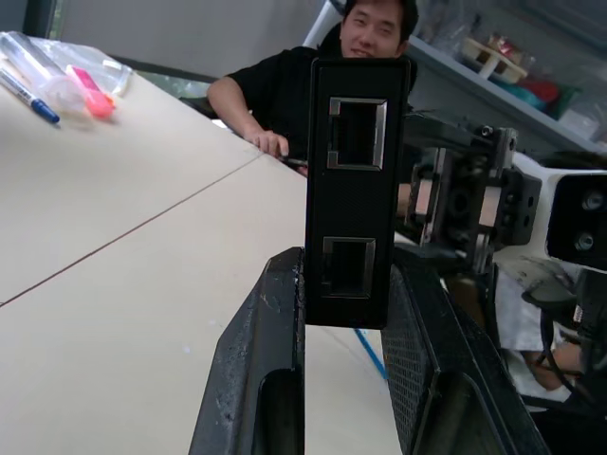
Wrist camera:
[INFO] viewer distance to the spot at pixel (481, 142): 157 millimeters
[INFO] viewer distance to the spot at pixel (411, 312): 70 millimeters
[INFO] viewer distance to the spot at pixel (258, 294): 74 millimeters
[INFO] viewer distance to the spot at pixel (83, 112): 459 millimeters
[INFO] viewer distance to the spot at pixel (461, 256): 168 millimeters
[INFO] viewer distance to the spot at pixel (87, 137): 418 millimeters
